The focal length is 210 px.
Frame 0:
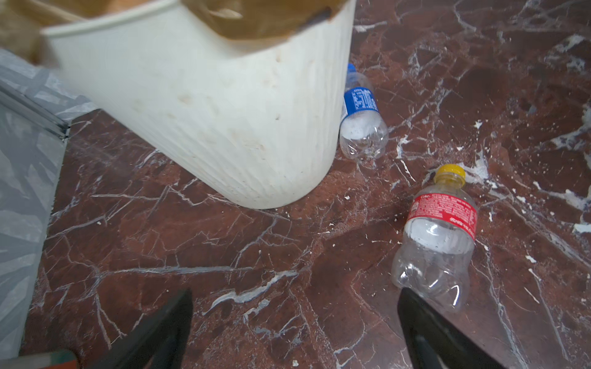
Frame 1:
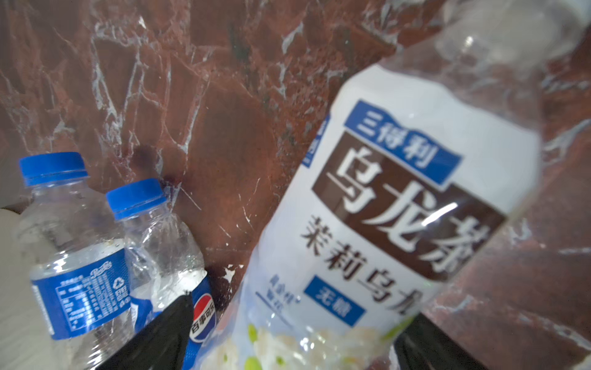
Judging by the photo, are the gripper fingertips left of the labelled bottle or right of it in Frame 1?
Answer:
right
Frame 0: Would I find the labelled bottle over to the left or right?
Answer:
right
